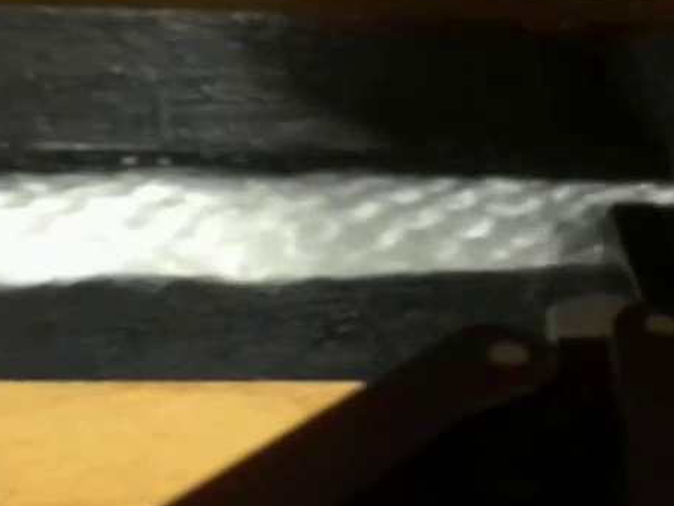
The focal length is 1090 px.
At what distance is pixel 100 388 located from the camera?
266mm

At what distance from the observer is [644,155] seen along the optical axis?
0.160m

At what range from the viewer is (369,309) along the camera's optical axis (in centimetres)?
17.9

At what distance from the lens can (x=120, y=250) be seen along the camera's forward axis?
0.585 ft

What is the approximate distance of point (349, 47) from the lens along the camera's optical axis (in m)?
0.156

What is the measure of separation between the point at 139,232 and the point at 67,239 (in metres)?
0.011

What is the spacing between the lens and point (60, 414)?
27.1 centimetres

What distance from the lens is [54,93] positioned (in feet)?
0.543

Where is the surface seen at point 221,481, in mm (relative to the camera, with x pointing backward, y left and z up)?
(-102, 10, -20)

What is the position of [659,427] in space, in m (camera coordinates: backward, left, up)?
(-0.099, -0.030, -0.016)

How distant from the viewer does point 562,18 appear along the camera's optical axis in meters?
0.152

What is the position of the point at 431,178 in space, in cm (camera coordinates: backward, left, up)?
(-16.6, -1.5, 1.1)

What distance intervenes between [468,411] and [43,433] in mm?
186

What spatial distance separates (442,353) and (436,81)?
5.1cm

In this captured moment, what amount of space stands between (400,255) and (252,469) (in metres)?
0.074

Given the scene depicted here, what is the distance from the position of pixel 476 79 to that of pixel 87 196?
6.3 cm

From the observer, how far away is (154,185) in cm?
17.2
